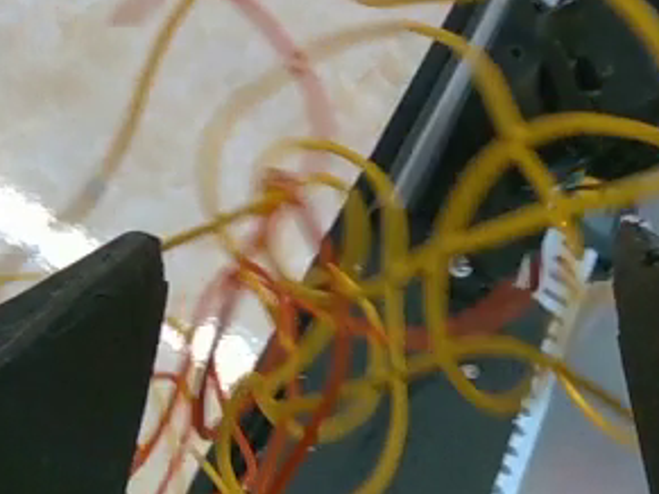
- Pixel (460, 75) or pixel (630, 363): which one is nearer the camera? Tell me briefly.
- Closer: pixel (630, 363)
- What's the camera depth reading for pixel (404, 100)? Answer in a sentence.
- The depth is 470 mm.
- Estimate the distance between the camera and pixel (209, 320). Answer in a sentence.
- It's about 394 mm away.
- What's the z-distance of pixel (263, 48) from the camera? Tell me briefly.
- Estimated at 435 mm.
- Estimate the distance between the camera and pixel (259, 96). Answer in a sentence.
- Its depth is about 429 mm.
